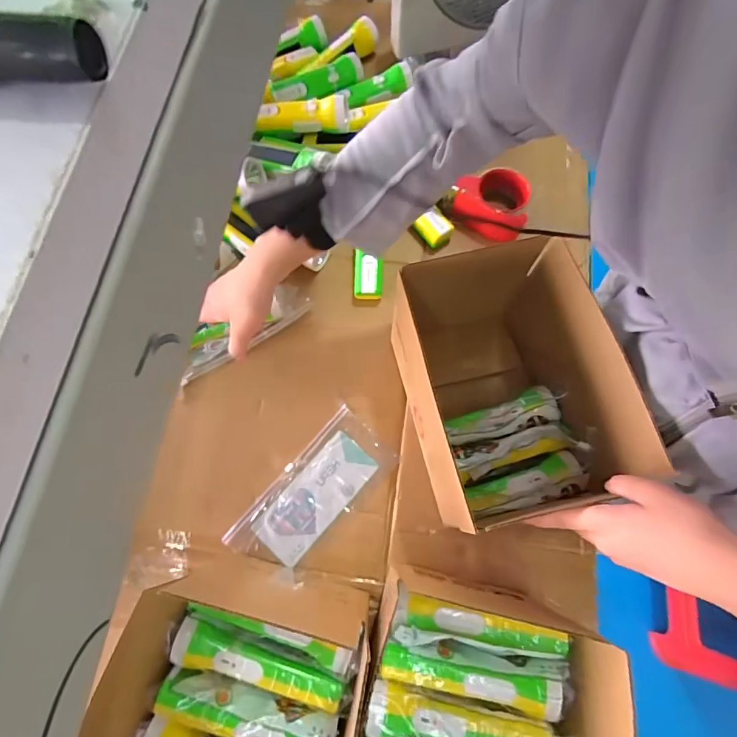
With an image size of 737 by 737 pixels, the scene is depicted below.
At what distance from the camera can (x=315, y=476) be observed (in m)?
0.564

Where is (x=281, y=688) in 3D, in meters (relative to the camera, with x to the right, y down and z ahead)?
(-0.083, 0.306, 0.407)

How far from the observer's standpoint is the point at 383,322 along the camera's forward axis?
652 millimetres

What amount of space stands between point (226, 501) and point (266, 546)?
81 mm

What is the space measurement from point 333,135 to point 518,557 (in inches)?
27.11

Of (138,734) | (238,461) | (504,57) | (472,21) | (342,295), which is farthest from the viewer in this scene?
(472,21)

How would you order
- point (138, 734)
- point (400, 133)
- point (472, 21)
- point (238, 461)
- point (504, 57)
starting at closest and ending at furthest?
point (504, 57), point (400, 133), point (138, 734), point (238, 461), point (472, 21)

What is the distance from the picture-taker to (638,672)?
146.9 centimetres

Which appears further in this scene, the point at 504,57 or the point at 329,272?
the point at 329,272

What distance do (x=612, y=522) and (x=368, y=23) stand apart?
0.871m

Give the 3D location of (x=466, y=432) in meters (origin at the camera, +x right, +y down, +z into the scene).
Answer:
(0.119, 0.078, 0.515)

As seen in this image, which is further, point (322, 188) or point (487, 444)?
point (487, 444)

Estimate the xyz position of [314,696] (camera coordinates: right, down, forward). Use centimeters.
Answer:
(-5.1, 31.1, 40.3)

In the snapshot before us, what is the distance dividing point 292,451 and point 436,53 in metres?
0.753

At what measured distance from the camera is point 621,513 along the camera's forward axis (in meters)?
0.343

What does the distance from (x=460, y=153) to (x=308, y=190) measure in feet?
0.420

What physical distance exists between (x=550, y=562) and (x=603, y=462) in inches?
6.62

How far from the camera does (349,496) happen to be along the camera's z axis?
558mm

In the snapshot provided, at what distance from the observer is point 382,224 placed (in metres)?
0.400

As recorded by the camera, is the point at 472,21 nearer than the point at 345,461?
No

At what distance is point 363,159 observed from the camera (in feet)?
1.157

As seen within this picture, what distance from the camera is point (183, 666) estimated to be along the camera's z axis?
413mm

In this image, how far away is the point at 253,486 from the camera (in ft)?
1.902
